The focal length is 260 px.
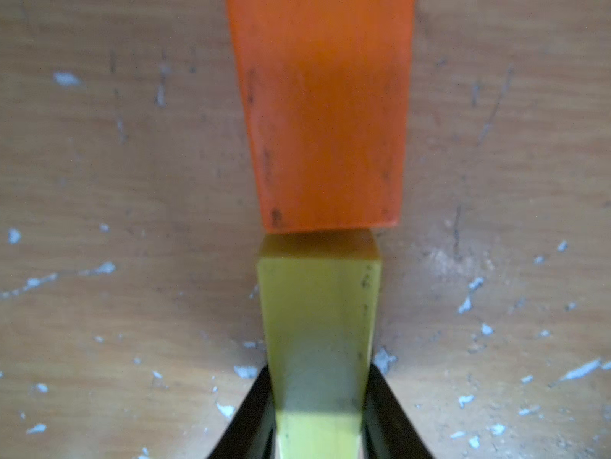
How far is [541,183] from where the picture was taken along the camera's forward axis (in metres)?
0.061

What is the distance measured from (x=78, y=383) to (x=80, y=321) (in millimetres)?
33

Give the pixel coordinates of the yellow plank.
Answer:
(319, 317)

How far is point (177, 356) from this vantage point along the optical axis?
0.092 m

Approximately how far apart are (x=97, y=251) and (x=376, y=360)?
9.3 cm

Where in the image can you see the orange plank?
(320, 119)

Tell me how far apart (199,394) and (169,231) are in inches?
2.64

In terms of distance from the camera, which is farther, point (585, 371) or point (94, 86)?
point (585, 371)

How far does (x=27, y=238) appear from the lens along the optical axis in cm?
7.4

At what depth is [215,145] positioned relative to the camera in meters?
0.061

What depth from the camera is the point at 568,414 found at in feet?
0.330

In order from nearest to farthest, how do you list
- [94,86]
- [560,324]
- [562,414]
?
1. [94,86]
2. [560,324]
3. [562,414]

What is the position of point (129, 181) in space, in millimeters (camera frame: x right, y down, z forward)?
(-43, -11, 66)

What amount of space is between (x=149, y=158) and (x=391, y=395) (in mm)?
90

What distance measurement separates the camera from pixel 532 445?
111mm

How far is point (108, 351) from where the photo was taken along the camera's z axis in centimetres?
9.2

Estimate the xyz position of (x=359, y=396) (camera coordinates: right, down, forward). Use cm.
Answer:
(1.7, 4.8, 7.8)

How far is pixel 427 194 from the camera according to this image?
0.064 m

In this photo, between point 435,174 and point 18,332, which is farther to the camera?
point 18,332
